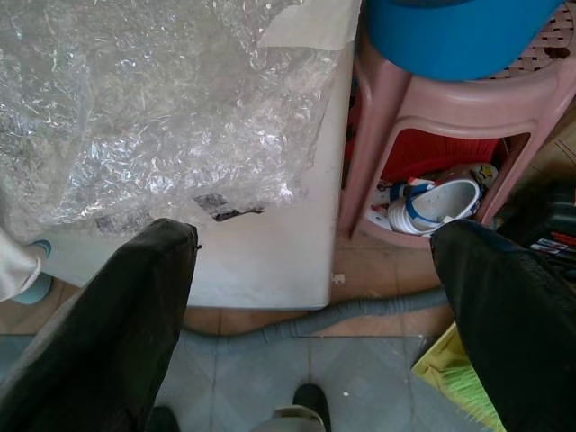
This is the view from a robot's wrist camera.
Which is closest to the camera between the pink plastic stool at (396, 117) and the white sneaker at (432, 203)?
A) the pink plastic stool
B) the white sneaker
A

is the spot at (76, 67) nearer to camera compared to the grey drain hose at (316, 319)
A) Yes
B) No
A

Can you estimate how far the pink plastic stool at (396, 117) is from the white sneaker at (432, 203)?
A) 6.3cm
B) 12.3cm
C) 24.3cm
C

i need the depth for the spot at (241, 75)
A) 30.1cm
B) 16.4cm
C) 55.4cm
B

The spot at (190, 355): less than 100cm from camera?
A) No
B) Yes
B

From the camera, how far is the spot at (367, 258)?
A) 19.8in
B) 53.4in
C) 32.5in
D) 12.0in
C

